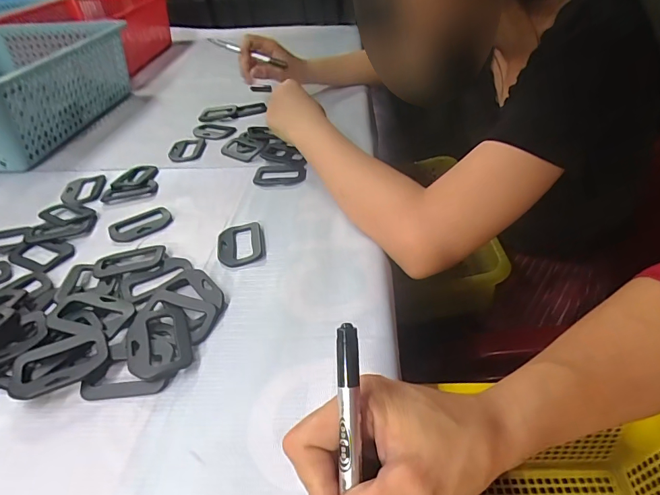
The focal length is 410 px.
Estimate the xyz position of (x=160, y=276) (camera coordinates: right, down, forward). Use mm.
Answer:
(-154, 27, 388)

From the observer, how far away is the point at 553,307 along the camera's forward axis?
0.584 meters

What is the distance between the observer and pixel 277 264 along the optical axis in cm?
38.4

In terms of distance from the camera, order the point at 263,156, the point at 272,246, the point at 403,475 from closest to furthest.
the point at 403,475
the point at 272,246
the point at 263,156

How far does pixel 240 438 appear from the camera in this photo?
0.856 feet

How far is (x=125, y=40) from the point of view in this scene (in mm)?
1142

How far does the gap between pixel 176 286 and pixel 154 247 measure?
0.066 m

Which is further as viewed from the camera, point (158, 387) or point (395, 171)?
point (395, 171)

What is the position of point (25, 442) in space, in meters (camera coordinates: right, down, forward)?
(-0.193, 0.124, 0.277)

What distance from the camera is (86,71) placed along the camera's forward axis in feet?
2.128

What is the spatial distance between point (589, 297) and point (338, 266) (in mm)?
417

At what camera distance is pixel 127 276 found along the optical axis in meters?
0.383

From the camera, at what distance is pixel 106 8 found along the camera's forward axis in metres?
1.028

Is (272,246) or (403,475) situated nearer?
(403,475)

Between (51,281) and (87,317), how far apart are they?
87 mm

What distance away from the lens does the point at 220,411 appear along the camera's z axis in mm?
277

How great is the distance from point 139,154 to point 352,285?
0.396m

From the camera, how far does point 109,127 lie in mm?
679

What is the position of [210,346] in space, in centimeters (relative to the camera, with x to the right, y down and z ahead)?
(-9.0, 7.5, 32.0)

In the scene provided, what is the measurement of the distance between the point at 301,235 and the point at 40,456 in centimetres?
25.4

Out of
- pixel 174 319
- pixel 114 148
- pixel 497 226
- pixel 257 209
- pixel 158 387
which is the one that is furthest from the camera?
pixel 114 148

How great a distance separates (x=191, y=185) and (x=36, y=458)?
0.322m
